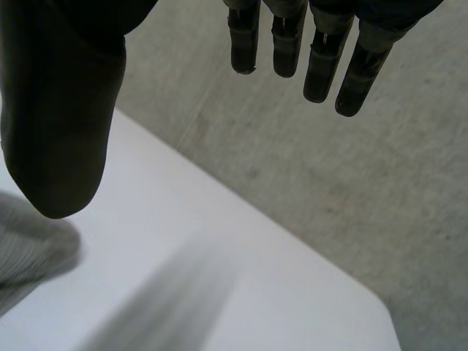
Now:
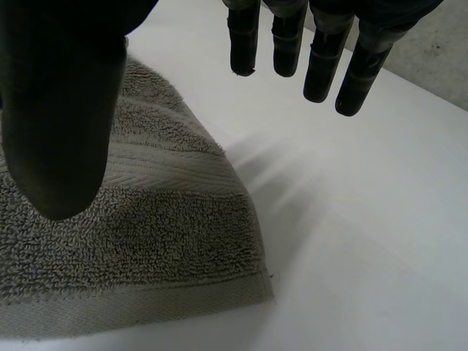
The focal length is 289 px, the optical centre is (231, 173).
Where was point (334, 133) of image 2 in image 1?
[131, 279]
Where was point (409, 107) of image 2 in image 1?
[225, 228]
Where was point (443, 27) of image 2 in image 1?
[257, 158]
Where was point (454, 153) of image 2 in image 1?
[247, 279]
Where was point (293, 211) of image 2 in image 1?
out of view
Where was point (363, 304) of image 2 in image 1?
out of view
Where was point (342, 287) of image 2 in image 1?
out of view
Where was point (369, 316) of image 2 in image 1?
out of view
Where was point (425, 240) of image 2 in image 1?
out of view
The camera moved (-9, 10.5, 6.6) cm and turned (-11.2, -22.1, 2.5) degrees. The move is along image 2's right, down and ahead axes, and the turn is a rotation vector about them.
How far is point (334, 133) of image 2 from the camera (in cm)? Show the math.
Match in image 1: (131, 279)
Lens distortion: small
With the camera's turn undone = (131, 279) rotated by (11.2, 22.1, -2.5) degrees = (251, 216)
Disparity in x = 251 − 334 = -83 px
Pixels from centre = 251 − 231 = 20 px
Depth = (focal length × move right − pixels from centre × move ahead) ÷ disparity = (289 × (-9) − 20 × 6.6) ÷ (-83) = (-2601 − 132) ÷ (-83) = -2733 ÷ (-83) = 32.9 cm
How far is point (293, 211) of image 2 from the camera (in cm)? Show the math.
Match in image 1: out of view, so can't triangulate
Depth by eye ≈ 21.5 cm
